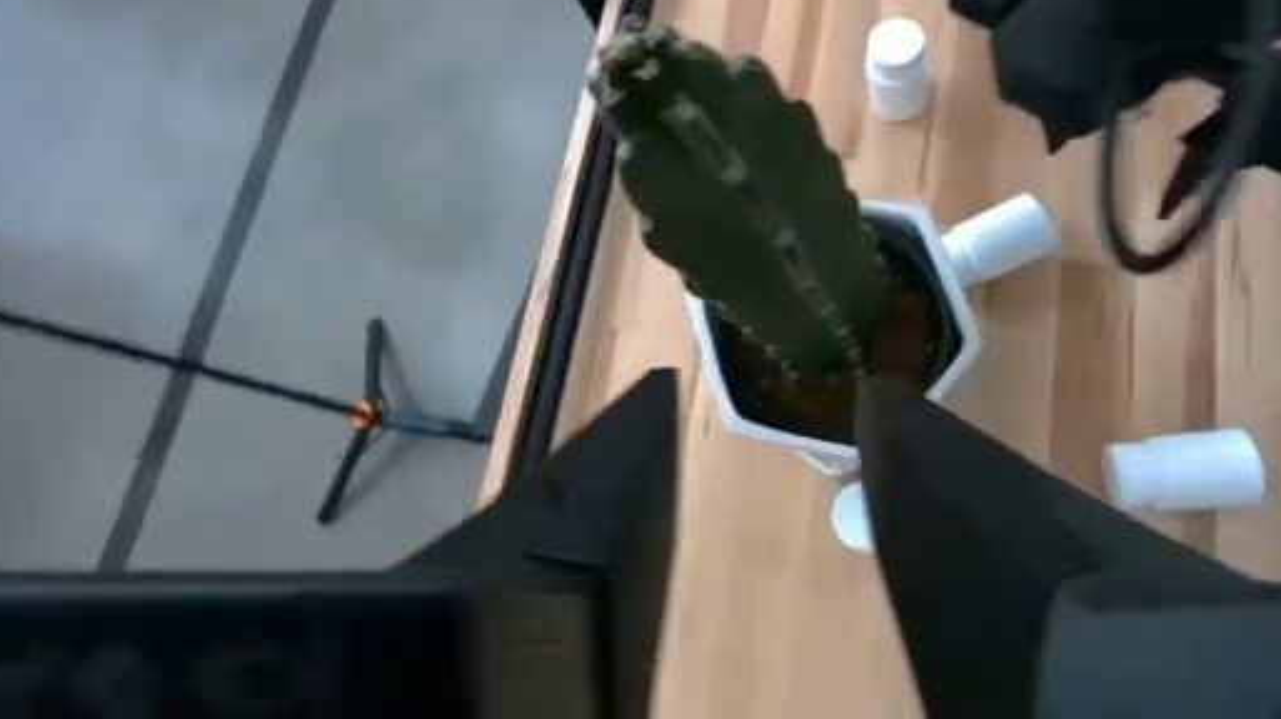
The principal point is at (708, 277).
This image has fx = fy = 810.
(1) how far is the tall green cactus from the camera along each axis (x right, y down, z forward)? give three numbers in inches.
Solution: [0.4, -0.9, 9.5]
